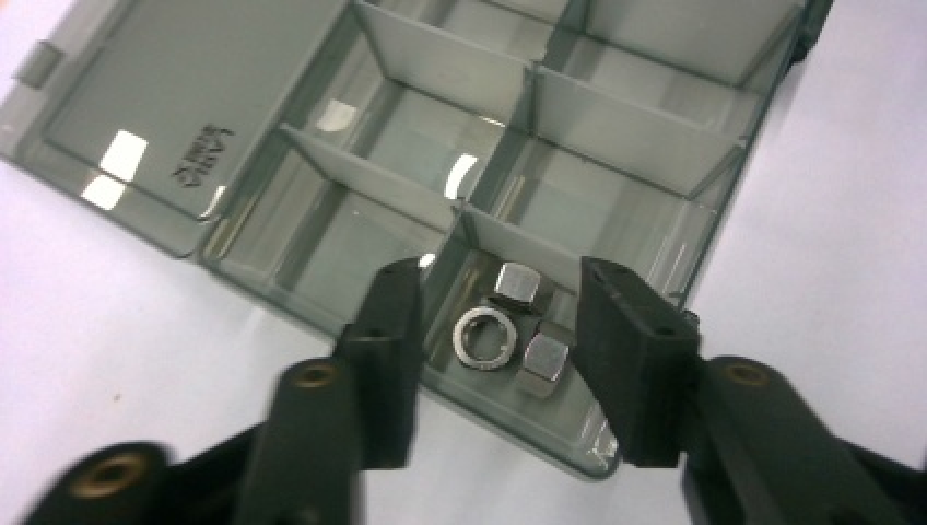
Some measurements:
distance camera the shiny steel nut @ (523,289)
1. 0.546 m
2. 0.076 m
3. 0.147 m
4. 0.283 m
3.
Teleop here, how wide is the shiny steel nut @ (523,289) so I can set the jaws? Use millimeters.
13 mm
